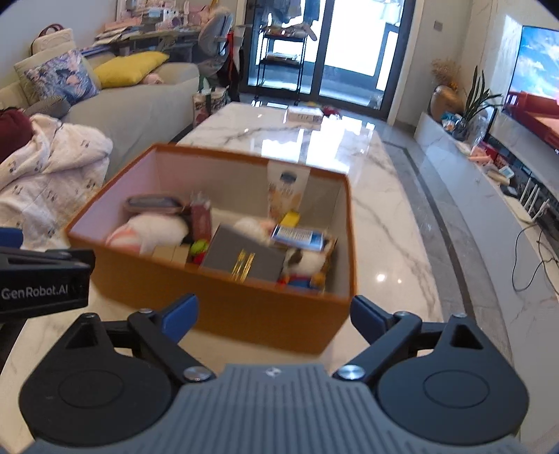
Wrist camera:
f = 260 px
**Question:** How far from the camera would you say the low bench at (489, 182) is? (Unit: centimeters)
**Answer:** around 103.9 centimeters

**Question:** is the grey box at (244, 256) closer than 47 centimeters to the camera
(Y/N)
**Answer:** Y

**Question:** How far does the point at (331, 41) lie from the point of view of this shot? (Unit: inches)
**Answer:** around 84.9 inches

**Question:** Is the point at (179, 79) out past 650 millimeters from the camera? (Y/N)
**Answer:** Y

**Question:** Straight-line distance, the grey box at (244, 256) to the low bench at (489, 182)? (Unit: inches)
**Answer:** around 57.5 inches

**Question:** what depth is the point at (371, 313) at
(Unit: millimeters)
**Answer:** around 105 millimeters

